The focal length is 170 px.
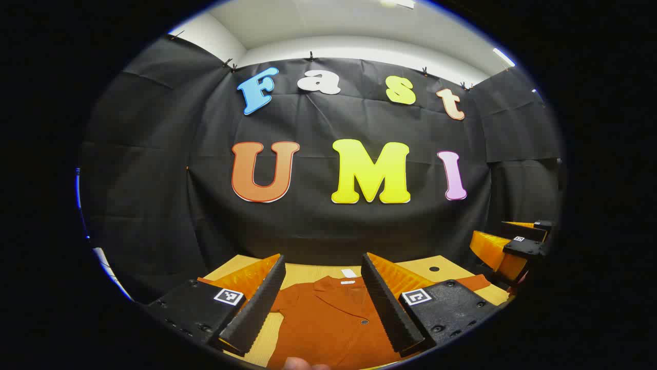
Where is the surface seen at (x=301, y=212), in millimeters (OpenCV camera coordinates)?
(-110, 117, 669)

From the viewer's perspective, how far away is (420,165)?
2.262 ft

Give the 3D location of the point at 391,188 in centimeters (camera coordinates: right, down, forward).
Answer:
(27.9, 0.6, 67.8)

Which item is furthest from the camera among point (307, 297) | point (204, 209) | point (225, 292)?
point (204, 209)

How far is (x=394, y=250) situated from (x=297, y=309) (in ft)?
1.74

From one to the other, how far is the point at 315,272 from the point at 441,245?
678 mm

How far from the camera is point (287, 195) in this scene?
26.30 inches

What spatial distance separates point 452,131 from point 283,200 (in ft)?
3.37

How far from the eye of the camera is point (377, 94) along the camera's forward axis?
72.8 cm

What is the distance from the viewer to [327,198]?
26.47 inches

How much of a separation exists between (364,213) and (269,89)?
2.817 ft

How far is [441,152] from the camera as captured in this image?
69.6 centimetres

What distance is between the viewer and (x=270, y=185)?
0.67 meters

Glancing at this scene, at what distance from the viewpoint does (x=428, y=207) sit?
68.3cm

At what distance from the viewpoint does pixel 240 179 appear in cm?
66.1

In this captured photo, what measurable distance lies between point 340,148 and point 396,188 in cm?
31.7

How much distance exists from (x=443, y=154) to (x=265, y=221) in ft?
3.14

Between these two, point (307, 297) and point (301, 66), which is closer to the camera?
point (307, 297)

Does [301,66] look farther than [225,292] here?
Yes

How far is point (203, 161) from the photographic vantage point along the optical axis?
64.7 cm

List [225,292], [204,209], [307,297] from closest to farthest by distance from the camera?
1. [225,292]
2. [307,297]
3. [204,209]

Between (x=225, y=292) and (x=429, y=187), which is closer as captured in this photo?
(x=225, y=292)

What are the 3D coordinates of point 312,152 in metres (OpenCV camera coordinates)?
(-0.065, -0.171, 0.685)
